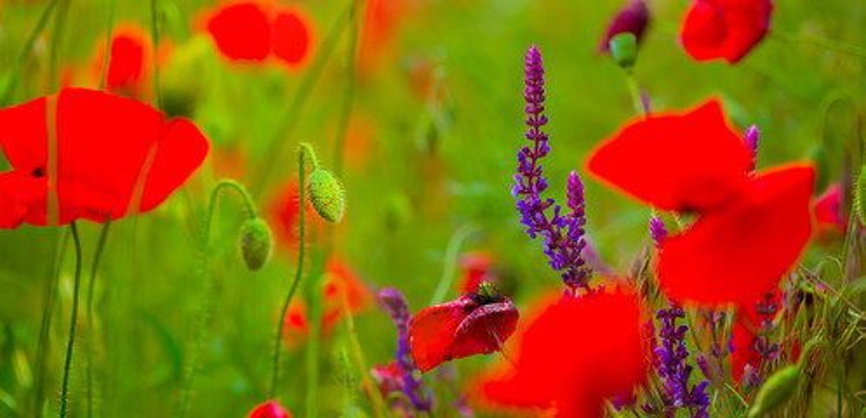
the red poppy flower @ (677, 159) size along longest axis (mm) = 72
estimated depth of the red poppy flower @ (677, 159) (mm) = 643
